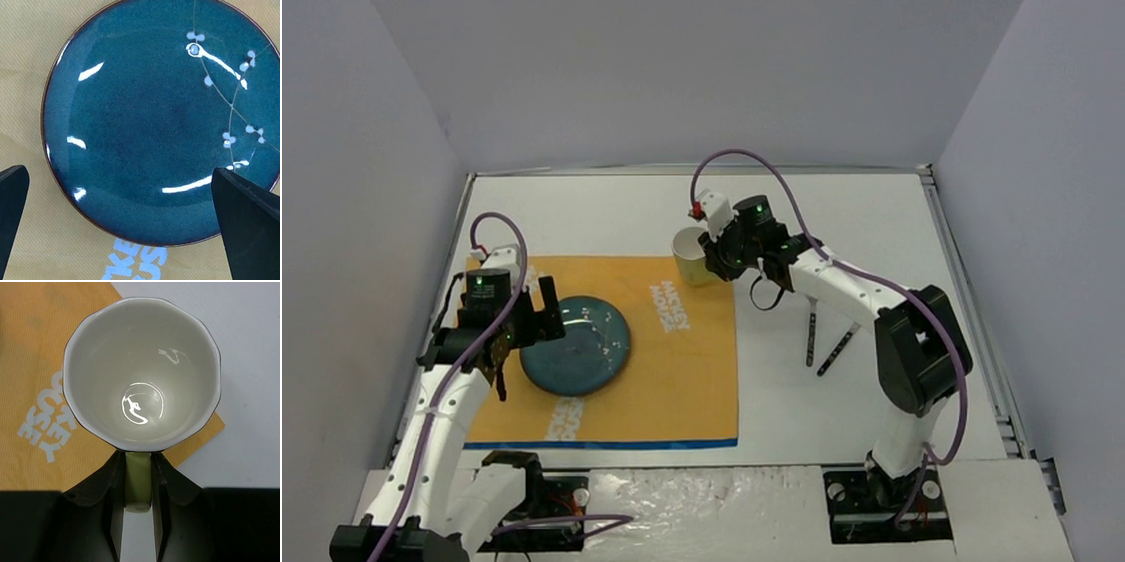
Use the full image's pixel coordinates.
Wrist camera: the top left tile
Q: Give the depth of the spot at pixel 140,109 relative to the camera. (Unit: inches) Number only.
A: 10.7
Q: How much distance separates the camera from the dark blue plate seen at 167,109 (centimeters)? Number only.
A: 27.6
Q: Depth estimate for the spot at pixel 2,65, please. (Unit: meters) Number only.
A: 0.259
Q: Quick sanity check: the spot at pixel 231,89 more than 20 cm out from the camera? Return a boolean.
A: true
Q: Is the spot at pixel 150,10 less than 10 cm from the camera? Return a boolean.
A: false
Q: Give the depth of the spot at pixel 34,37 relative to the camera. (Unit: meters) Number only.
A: 0.259
